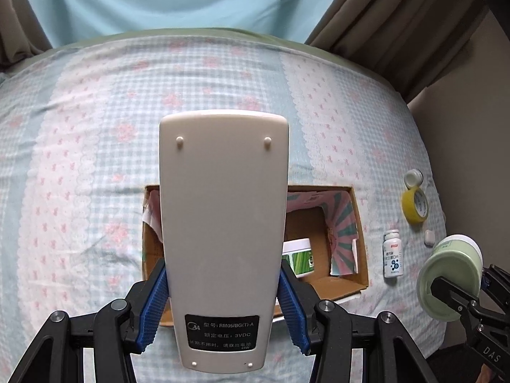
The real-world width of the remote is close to 5.4 centimetres.
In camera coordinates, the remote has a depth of 9.6 centimetres.
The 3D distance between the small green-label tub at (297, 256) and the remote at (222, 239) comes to 24.8 centimetres.
